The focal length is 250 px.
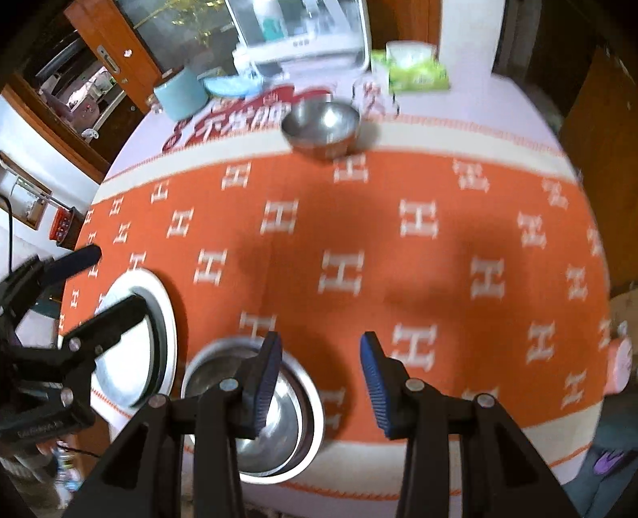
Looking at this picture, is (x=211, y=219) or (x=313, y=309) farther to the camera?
(x=211, y=219)

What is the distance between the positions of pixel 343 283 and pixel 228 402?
0.21 meters

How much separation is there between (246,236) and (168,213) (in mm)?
176

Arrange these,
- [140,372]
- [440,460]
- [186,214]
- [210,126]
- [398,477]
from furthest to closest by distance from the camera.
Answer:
[210,126] → [186,214] → [140,372] → [398,477] → [440,460]

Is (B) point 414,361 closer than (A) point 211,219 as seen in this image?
Yes

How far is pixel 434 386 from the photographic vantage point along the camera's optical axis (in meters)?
0.21

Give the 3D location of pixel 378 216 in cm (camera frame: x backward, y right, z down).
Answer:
(-28.3, 7.0, -5.1)

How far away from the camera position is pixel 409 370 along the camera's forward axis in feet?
0.71

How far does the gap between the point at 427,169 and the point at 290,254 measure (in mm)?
215

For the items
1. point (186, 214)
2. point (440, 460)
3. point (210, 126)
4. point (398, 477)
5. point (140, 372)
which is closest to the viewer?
point (440, 460)

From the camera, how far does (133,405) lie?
9.04 inches

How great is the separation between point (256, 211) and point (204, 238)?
3.29 inches

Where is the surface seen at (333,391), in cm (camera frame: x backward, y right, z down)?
(-22.3, 1.5, 13.4)

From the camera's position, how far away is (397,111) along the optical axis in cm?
34.9

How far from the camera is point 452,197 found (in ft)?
0.90

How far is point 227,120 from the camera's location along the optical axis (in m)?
0.42

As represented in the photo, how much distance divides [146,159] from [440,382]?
2.279 feet

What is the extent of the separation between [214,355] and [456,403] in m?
0.21

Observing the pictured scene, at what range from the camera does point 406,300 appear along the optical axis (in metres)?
0.24

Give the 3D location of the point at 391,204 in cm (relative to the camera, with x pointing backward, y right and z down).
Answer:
(-28.6, 8.8, -6.7)

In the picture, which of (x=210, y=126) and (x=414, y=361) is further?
(x=210, y=126)

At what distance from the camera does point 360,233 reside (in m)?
0.28

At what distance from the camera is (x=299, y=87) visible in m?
0.42
